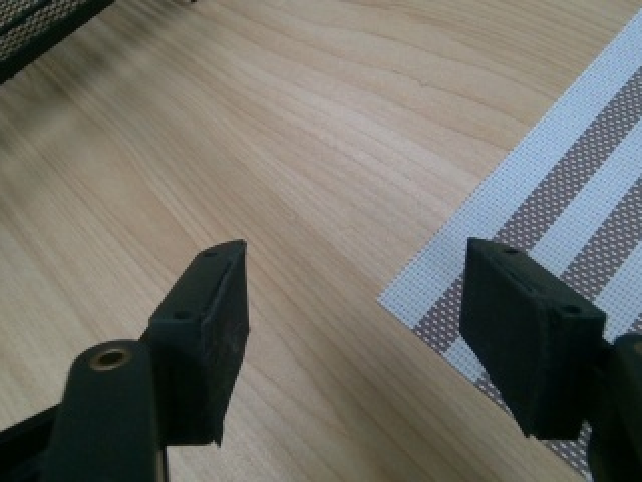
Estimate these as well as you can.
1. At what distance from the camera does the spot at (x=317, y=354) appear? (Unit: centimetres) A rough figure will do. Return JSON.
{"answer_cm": 13}
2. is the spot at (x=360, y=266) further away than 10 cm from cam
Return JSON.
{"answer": true}
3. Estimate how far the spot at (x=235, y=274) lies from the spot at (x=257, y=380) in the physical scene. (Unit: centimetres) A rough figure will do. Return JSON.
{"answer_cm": 6}
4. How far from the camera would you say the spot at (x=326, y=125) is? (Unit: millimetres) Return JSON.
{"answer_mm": 167}
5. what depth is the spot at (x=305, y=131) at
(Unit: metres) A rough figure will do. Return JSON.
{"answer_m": 0.17}
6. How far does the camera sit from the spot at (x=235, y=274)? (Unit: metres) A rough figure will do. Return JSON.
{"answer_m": 0.09}
